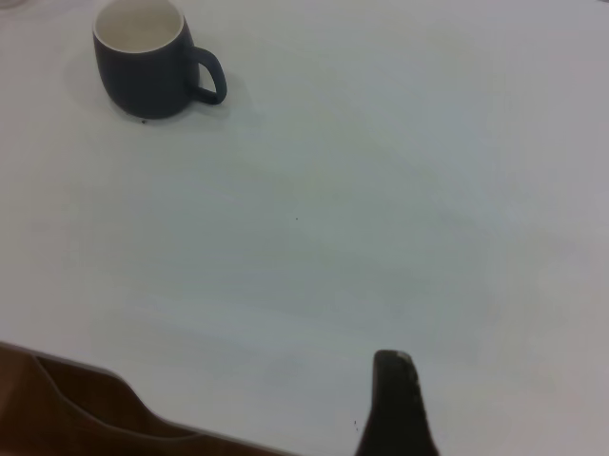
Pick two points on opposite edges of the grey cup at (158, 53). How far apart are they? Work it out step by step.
Physical span ~ 9.0 cm
Endpoints: (99, 70), (194, 44)
Span in pixels = sqrt((194 - 99)**2 + (70 - 44)**2) = 98 px
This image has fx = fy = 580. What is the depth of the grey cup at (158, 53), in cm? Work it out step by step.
Distance from the camera = focal length * physical span / span in pixels = 580 * 9.0 / 98 = 53.3 cm
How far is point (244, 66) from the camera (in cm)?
61.5
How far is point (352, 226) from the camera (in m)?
0.526
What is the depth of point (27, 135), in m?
0.560
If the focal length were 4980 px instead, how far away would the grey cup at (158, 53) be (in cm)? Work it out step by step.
Distance from the camera = focal length * physical span / span in pixels = 4980 * 9.0 / 98 = 457.3 cm
